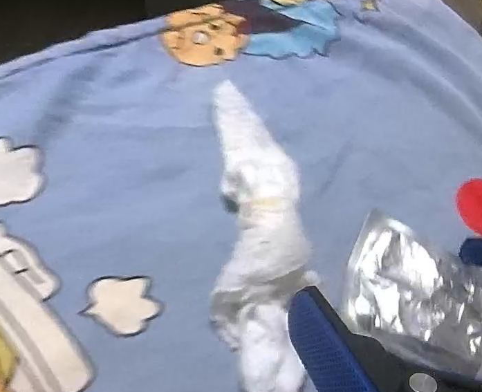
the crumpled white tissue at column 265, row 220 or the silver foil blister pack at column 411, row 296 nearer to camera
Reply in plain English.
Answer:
Of the two, the crumpled white tissue at column 265, row 220 and the silver foil blister pack at column 411, row 296, the one nearest the camera is the crumpled white tissue.
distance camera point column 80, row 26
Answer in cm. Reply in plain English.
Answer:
Point column 80, row 26 is at a depth of 56 cm.
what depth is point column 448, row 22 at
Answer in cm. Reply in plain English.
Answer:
From where the picture was taken, point column 448, row 22 is about 30 cm away.
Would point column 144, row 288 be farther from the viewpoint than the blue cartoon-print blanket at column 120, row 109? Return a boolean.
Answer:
false
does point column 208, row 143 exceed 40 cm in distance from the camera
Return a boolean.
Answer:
false
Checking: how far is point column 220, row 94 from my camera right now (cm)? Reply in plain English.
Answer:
Seen from the camera, point column 220, row 94 lies at a depth of 22 cm.
